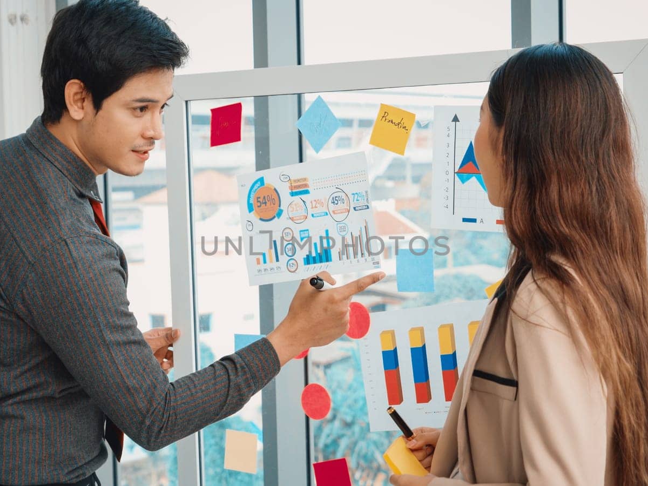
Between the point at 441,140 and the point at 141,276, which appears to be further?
the point at 141,276

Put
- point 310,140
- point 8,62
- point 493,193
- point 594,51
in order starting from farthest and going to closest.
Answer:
point 8,62 → point 310,140 → point 594,51 → point 493,193

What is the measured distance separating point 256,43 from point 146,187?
2.21ft

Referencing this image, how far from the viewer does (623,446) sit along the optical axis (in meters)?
0.87

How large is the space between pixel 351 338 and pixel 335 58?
3.35 ft

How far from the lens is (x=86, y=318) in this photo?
96 centimetres

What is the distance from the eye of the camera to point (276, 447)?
5.08 feet

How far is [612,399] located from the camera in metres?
0.84

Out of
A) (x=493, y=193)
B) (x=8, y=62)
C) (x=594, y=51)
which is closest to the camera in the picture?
(x=493, y=193)

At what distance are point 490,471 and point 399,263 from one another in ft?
1.93

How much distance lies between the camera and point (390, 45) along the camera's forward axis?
6.63 feet

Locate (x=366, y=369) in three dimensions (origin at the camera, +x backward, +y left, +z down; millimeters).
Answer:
(-1437, -99, 289)

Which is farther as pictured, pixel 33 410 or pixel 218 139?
pixel 218 139

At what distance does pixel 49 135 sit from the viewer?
1090mm

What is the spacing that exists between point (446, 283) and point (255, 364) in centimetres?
50

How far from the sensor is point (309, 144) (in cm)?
147

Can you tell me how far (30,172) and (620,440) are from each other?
3.25 ft

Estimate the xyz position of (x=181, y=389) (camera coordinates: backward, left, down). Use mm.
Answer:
(-1042, 237, 243)

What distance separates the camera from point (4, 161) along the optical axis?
105 cm

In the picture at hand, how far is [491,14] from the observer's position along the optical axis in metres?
1.88

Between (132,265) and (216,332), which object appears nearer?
(216,332)

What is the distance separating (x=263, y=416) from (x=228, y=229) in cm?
48

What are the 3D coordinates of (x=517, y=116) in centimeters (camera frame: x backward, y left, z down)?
(-90, -28, -18)
